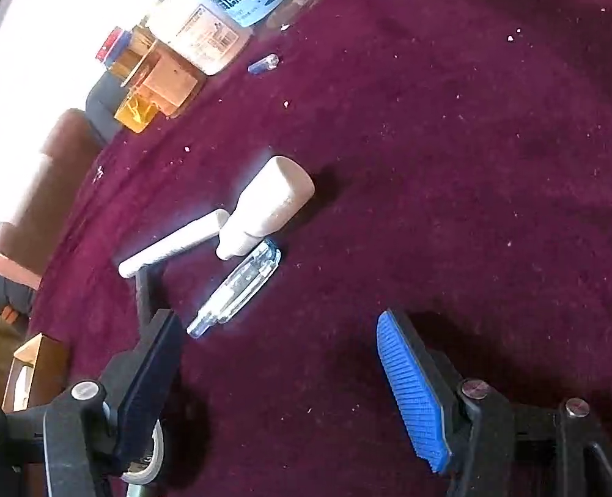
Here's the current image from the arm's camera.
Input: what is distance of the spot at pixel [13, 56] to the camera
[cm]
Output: It's 132.6 cm away.
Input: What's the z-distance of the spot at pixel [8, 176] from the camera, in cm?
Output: 192.9 cm or so.
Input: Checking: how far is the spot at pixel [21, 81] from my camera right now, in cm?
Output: About 145.5 cm.
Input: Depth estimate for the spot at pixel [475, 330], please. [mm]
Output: Looks like 105 mm.
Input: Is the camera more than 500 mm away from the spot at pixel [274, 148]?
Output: no
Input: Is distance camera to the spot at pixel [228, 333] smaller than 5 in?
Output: no
